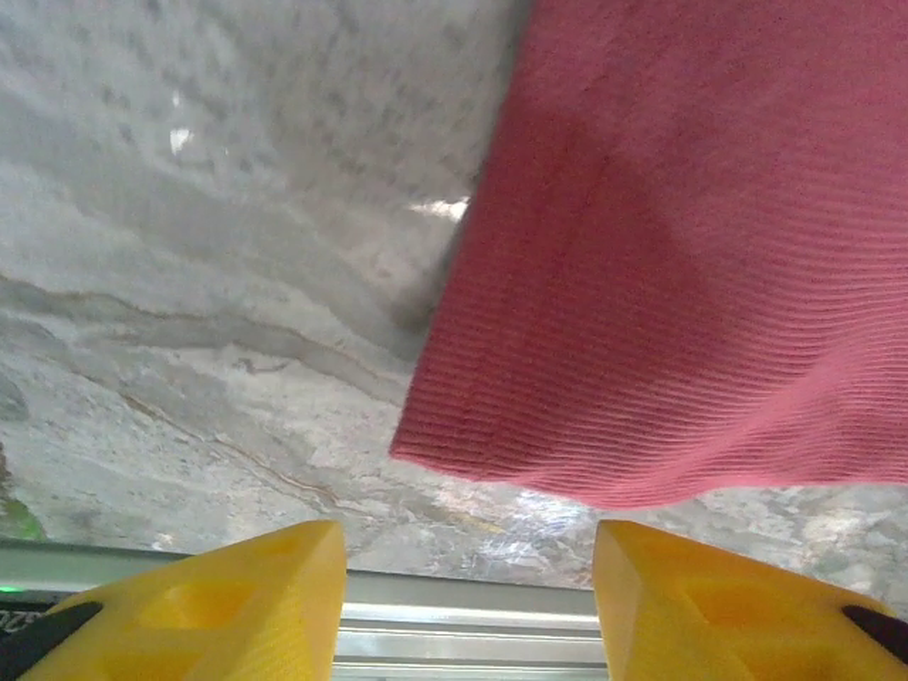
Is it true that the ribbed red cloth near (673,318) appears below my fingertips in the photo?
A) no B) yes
A
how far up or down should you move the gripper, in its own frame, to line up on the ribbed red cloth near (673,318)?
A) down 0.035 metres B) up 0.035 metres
B
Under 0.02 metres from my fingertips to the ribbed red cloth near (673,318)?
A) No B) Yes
A
